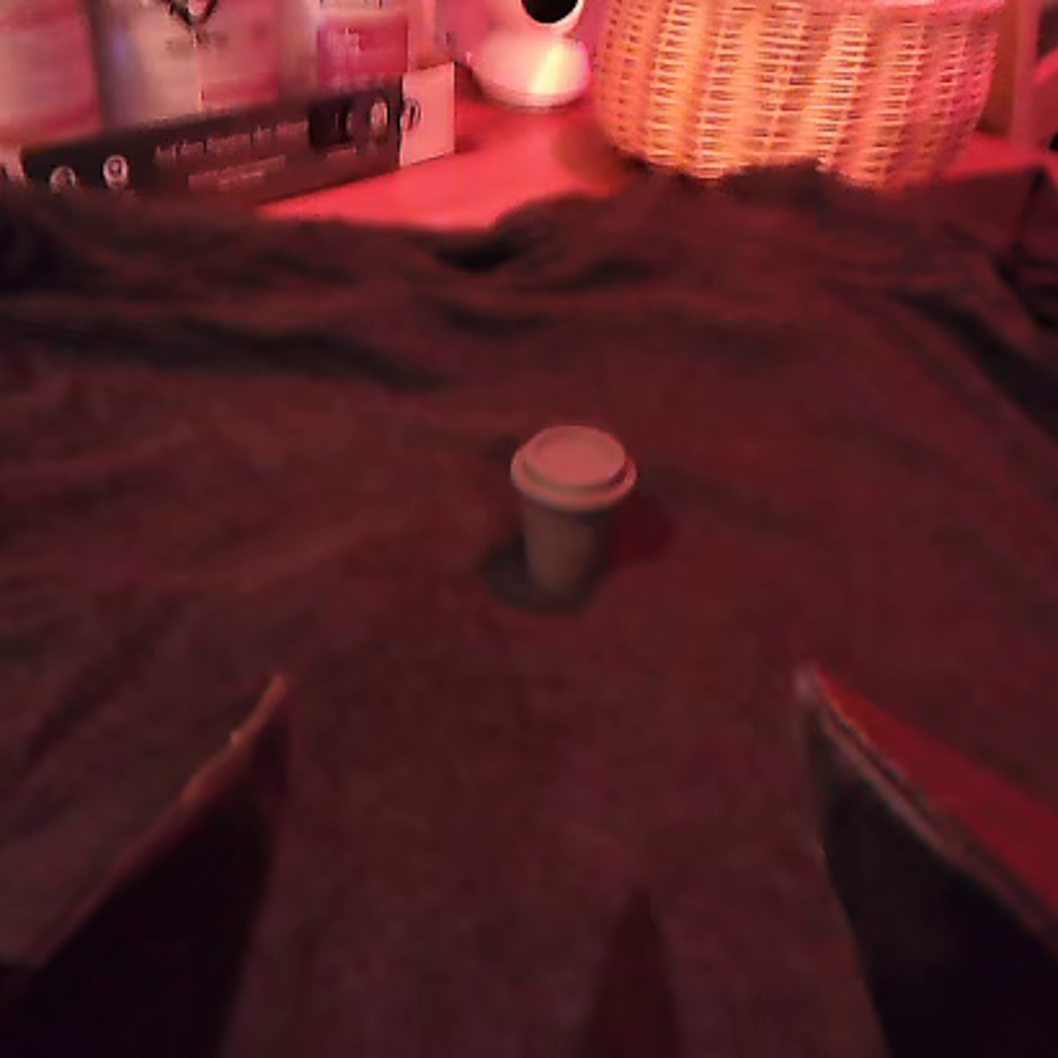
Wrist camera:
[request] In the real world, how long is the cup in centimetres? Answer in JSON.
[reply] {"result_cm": 4.8}
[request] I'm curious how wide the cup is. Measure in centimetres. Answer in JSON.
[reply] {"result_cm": 2.8}
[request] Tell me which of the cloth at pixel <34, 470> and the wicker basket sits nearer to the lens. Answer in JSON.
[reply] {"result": "cloth"}
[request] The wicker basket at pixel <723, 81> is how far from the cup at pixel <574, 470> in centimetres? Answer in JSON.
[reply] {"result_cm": 36.9}
